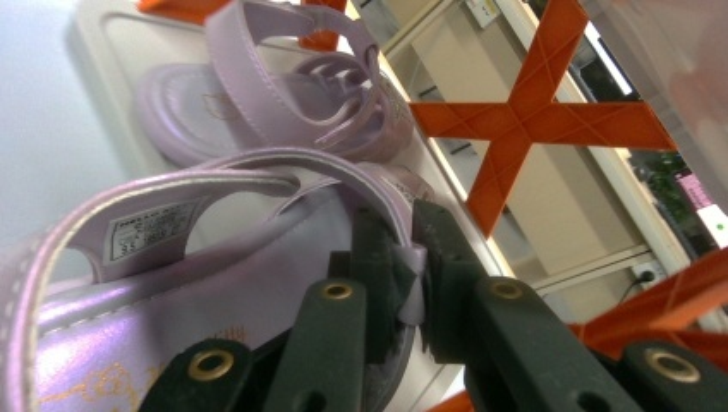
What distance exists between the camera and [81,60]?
0.500 ft

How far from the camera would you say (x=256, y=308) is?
142 mm

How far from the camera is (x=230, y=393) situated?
0.166ft

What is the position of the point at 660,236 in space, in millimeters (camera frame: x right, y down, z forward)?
(948, 96, 1183)

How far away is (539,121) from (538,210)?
1242 mm

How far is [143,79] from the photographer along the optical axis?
5.76 inches

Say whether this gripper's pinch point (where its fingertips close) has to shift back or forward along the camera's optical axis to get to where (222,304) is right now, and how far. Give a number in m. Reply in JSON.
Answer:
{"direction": "forward", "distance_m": 0.019}

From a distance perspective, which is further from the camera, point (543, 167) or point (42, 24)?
point (543, 167)

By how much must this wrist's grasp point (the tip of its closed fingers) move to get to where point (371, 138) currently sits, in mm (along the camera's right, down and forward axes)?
(-4, -45, 102)

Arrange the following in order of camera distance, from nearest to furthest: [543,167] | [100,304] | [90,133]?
[100,304] < [90,133] < [543,167]

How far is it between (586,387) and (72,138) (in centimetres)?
17.2

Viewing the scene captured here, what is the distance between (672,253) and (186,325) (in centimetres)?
148.1

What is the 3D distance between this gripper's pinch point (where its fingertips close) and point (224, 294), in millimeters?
68

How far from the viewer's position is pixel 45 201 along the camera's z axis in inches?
4.86

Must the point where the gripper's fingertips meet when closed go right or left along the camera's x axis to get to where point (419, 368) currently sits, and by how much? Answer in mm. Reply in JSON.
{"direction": "right", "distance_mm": 22}

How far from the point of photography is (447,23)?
1.40 metres

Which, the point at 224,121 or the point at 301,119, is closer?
the point at 301,119

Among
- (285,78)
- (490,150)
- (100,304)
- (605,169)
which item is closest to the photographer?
(100,304)

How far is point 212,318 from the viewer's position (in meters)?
0.12

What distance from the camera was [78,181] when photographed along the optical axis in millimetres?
133

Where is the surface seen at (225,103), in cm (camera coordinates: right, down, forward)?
(-6.2, -4.6, 16.7)

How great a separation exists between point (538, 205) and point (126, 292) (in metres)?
1.50

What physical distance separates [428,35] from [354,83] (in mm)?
1364

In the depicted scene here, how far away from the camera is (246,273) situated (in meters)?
0.15

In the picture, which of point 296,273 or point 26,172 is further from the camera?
point 296,273

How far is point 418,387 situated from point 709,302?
135mm

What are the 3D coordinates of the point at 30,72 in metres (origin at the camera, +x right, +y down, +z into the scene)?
(-0.125, -0.050, 0.139)
